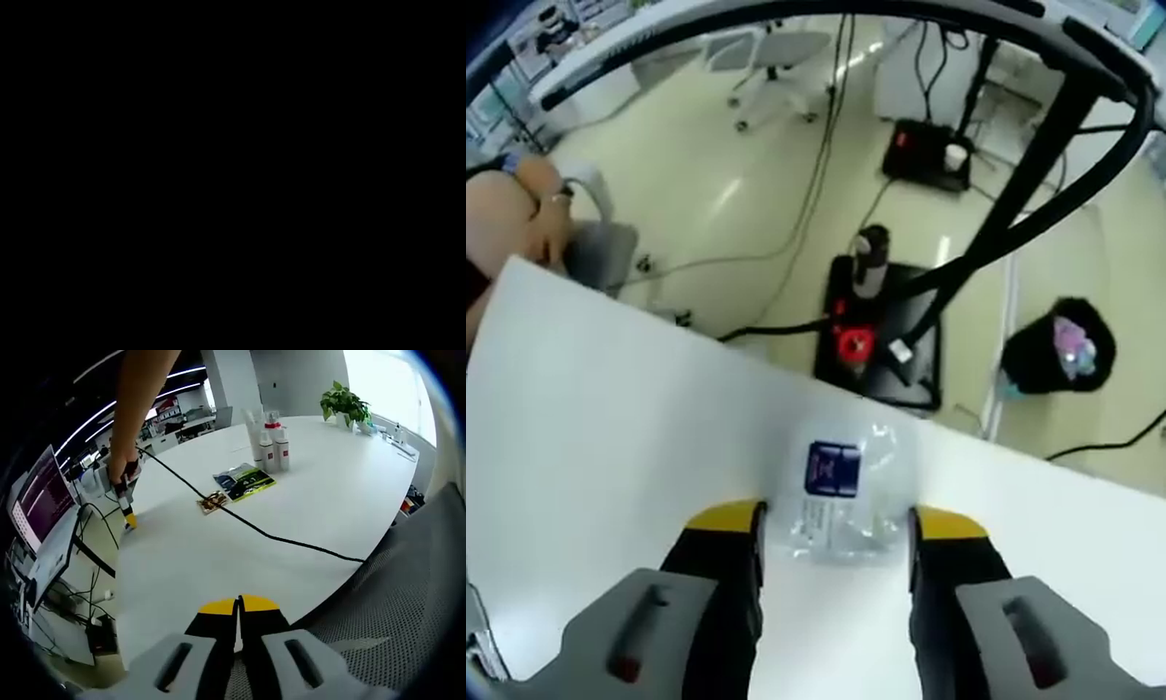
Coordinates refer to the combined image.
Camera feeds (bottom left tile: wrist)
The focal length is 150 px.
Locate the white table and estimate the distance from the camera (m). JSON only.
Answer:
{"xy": [218, 561], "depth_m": 0.238}

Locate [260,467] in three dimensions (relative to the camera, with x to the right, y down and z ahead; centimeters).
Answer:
(6.7, -15.5, 39.3)

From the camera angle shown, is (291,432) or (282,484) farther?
(291,432)

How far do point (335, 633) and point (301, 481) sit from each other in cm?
32.7

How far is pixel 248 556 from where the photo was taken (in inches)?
9.27

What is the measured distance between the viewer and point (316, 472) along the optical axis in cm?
36.3

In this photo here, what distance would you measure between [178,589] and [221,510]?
18.0 cm

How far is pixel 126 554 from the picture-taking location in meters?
0.29

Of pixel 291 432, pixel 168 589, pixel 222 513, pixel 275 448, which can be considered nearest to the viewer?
pixel 168 589

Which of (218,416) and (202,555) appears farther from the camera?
(218,416)

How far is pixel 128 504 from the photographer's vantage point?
31.1 centimetres

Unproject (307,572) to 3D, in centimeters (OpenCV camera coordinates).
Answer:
(10.2, 6.8, 19.4)

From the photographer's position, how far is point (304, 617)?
0.16 meters

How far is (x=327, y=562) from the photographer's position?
0.20 m

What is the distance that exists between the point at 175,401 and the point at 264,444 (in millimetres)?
5504

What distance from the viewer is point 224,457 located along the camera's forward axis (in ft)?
1.75

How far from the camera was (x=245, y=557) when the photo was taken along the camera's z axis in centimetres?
23.4

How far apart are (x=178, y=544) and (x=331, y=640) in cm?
30.1
